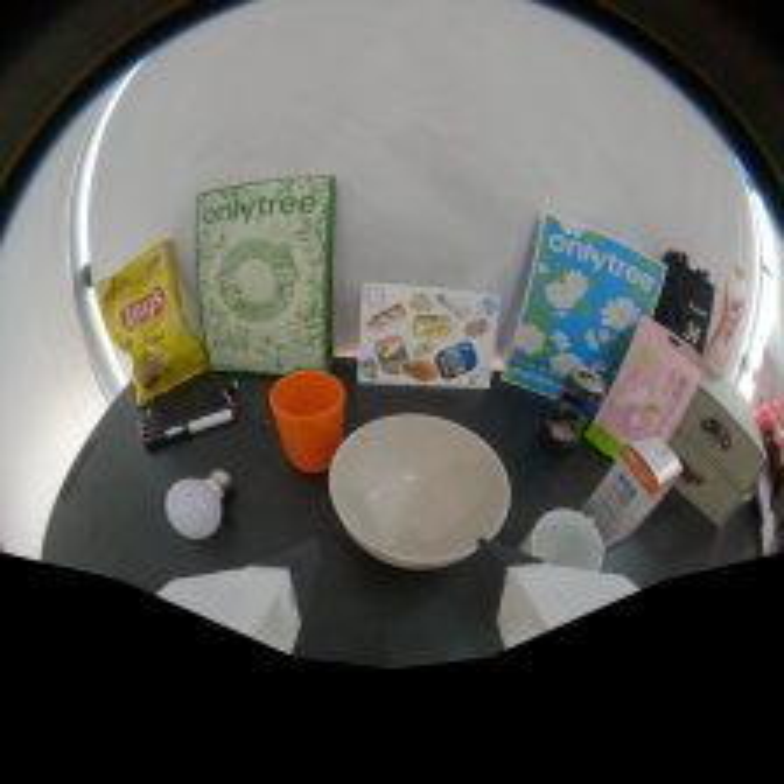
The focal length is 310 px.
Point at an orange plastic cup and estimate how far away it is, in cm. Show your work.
Position in the image: (309, 407)
Edge pixels: (308, 372), (308, 470)
Apparent size = 470 − 372 = 98 px
Physical size ≈ 10.4 cm
Depth = focal length × physical size ÷ apparent size = 310 × 10.4 ÷ 98 = 32.9 cm
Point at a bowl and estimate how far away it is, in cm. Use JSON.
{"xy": [414, 491], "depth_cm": 30.4}
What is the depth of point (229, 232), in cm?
32.8
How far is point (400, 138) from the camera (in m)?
0.278
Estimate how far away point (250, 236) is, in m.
0.334
